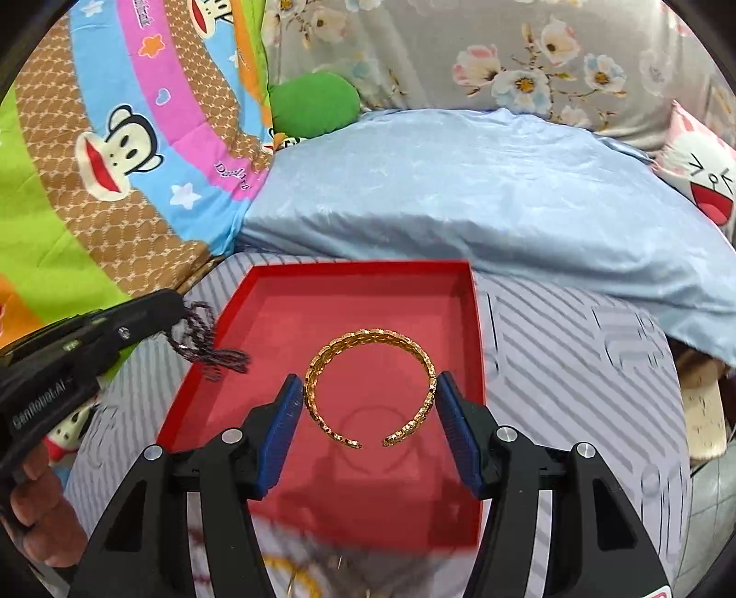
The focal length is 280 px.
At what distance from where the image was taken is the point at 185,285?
1.285 feet

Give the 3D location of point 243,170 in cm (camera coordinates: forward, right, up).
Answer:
(52.6, -27.7, 30.3)

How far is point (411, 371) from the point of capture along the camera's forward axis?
0.241 metres

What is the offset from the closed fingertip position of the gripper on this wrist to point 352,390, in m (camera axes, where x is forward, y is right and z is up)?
(0.109, -0.016, -0.033)

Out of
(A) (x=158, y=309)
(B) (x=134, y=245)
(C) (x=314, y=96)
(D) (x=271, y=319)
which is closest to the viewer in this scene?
(A) (x=158, y=309)

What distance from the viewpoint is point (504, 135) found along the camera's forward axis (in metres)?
0.631

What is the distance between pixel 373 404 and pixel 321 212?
29.8 cm

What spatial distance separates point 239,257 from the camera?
1.398 feet

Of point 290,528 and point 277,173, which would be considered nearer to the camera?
point 290,528

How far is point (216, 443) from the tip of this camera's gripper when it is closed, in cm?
7.7

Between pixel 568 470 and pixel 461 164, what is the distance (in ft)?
1.777

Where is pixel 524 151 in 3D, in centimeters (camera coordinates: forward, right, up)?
(53.3, 37.1, 38.0)

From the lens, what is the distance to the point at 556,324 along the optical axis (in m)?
0.245

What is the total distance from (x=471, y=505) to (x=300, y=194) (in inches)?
19.60

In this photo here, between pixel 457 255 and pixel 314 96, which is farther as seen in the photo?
pixel 314 96

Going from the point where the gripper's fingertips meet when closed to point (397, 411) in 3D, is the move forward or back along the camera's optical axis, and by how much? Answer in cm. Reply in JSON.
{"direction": "forward", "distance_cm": 8.9}

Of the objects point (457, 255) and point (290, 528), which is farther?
point (457, 255)

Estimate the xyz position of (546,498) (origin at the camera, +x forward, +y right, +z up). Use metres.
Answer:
(0.142, 0.128, -0.137)

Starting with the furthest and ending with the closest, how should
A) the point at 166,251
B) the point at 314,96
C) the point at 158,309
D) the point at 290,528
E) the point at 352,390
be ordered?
the point at 314,96, the point at 166,251, the point at 352,390, the point at 290,528, the point at 158,309

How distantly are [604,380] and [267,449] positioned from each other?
27.5 centimetres

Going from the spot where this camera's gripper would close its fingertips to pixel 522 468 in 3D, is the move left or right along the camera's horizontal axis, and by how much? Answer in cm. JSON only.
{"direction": "right", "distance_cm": 3.9}

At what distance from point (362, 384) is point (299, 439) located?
7.2 cm

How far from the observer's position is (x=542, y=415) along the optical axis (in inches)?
7.41

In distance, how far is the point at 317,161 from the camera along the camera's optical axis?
23.59 inches

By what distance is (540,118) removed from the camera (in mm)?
712

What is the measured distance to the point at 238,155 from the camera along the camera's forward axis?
0.553m

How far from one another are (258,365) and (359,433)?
0.422ft
